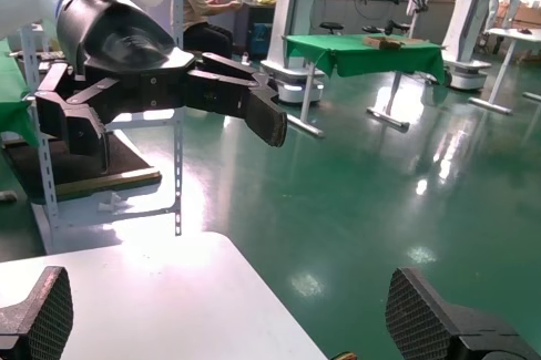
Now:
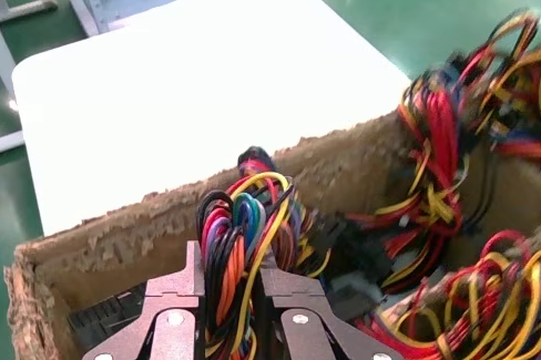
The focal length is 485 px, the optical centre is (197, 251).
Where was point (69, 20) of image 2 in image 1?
[25, 214]
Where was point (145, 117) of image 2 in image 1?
[81, 338]
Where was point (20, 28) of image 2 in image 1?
out of view
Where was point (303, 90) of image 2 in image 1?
[218, 330]
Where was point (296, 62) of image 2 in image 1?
[215, 304]
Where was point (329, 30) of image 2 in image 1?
[243, 280]
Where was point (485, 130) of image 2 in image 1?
out of view
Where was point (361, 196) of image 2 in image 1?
out of view
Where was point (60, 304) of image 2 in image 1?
out of view
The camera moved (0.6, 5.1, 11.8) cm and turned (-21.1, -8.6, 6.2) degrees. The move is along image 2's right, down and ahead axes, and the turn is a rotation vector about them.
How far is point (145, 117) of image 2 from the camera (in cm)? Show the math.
Same point in image 1: (81, 338)
Lens distortion: small
With the camera's turn undone = (81, 338) rotated by (21.1, 8.6, -6.2) degrees = (157, 165)
Parallax in y = 165 - 117 = 48 px
Pixels from centre = 165 - 251 = -86 px
Depth = (focal length * move down - pixels from centre * move ahead) / parallax = (485 * 5.1 - (-86) * 11.8) / 48 = (2473.5 - (-1014.8)) / 48 = 3488.3 / 48 = 72.7 cm
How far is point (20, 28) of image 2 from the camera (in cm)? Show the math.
Same point in image 1: out of view, so can't triangulate
Depth ≈ 208.7 cm
